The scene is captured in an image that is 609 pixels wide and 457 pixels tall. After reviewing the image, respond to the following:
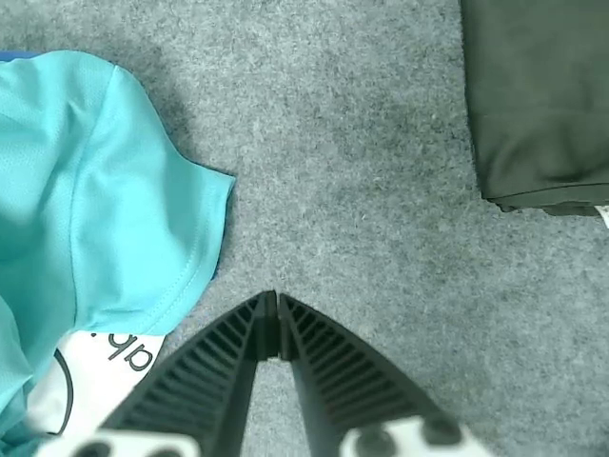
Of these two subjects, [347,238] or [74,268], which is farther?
[347,238]

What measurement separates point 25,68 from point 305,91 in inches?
5.68

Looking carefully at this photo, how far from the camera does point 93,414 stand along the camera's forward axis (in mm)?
231

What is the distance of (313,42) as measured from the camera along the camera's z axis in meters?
0.257

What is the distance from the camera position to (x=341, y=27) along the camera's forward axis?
25.7cm

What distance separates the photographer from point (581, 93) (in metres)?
0.223

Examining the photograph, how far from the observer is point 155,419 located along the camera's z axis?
8.0cm

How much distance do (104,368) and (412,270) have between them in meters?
0.180

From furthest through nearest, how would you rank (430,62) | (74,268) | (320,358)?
(430,62)
(74,268)
(320,358)

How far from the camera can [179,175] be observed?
240 millimetres

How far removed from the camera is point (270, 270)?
26.0cm

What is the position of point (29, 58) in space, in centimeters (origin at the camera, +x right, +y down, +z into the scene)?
(-14.6, -9.1, 23.0)

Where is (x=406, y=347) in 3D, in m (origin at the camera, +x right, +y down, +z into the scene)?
(0.062, 0.070, 0.257)

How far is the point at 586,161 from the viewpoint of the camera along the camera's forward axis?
0.224 meters

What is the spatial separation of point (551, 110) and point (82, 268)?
25.0cm

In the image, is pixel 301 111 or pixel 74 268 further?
pixel 301 111

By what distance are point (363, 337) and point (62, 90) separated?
0.205 m

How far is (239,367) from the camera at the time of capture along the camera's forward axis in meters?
0.097

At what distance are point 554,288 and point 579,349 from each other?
0.039 meters

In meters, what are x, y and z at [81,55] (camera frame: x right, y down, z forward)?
(-0.108, -0.085, 0.211)

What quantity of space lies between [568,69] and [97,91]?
23.9cm

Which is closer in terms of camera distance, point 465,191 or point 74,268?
point 74,268

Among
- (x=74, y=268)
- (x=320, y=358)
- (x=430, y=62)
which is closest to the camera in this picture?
(x=320, y=358)
